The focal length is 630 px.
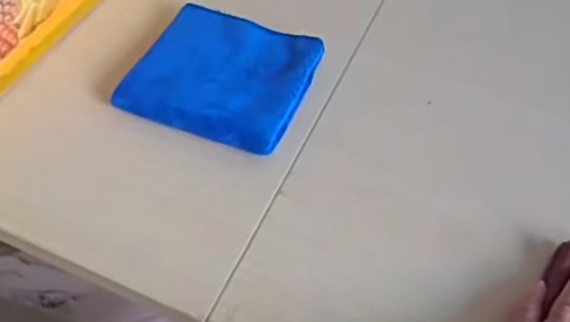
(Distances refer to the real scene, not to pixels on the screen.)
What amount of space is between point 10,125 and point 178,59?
17.2 centimetres

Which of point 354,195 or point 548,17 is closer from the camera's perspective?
point 354,195

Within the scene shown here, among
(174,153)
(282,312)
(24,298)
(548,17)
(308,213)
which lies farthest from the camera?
(24,298)

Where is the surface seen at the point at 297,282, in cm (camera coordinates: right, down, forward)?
(1.0, 9.7, 50.9)

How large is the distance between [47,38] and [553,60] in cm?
72.9

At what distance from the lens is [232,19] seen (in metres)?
0.682

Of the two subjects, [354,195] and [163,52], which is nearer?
[354,195]

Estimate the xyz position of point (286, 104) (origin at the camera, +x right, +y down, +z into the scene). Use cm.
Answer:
(0.1, -5.4, 60.6)

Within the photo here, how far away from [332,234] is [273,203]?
63mm

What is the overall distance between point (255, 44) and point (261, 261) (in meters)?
0.251

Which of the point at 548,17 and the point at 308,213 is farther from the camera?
the point at 548,17

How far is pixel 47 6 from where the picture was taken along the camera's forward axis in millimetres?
646

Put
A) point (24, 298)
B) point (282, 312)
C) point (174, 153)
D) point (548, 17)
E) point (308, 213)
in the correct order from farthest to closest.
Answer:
point (24, 298) → point (548, 17) → point (174, 153) → point (308, 213) → point (282, 312)

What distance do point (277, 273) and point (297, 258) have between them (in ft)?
0.068

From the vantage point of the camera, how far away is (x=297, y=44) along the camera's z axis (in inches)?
26.29

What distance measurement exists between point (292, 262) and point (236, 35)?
269mm

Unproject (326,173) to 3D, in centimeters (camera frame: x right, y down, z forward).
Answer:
(3.8, 1.2, 58.8)

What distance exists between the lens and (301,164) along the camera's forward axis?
1.958ft

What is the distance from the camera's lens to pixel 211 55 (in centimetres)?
64.5

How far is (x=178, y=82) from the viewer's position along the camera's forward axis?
619 mm

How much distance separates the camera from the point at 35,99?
0.609 metres

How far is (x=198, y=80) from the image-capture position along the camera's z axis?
62.3 cm

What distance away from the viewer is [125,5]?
2.342 ft
